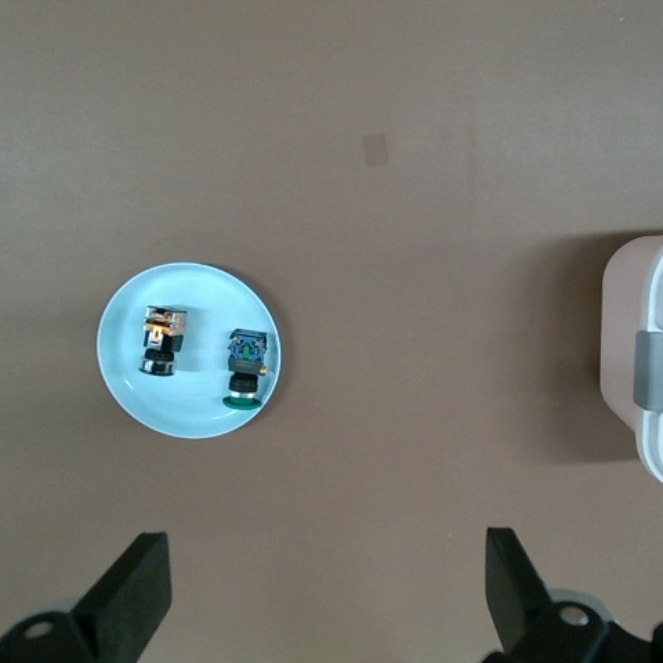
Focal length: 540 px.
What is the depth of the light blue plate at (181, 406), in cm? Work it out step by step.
Physical span ≈ 18.3 cm
Edge pixels: (188, 263), (188, 437)
Span in pixels = 437 − 263 = 174 px
Distance from the camera = focal length × physical span / span in pixels = 540 × 18.3 / 174 = 56.8 cm
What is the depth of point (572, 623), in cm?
10.1
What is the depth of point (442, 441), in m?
0.592
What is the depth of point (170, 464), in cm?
58.8
